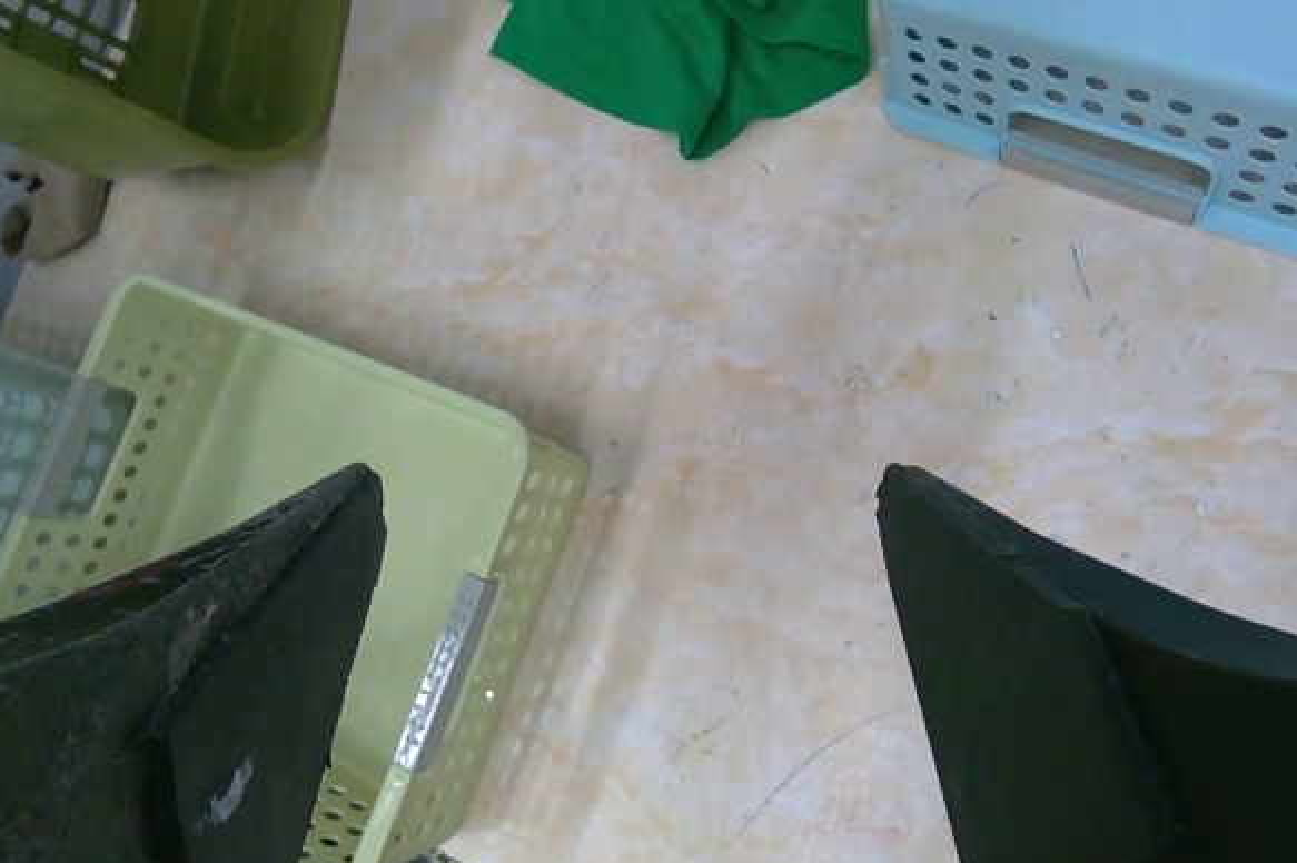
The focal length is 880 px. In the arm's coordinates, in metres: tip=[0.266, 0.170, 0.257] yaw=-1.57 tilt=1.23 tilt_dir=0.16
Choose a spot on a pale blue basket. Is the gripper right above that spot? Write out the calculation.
Pale blue basket: at (1126, 16)
Going straight down, the gripper lands at: (877, 585)
Error right in the picture: about 0.114 m
Error up in the picture: about 0.177 m
Picture right, in the arm's axes = (cos(yaw), sin(yaw)) = (cos(-1.57), sin(-1.57)) = (0.001, -1.000)
Picture up, in the arm's axes = (-sin(yaw), cos(yaw)) = (1.000, 0.001)
Move = error right * picture right + error up * picture up = 0.114 * (0.001, -1.000) + 0.177 * (1.000, 0.001) = (0.177, -0.114) m
Target = tip + move = (0.266, 0.170) + (0.177, -0.114) = (0.443, 0.056) m
Length of the move = sqrt(0.177^2 + (-0.114)^2) = 0.211 m
Lined up (within 0.02 m)? 0.211 >= 0.02, so no
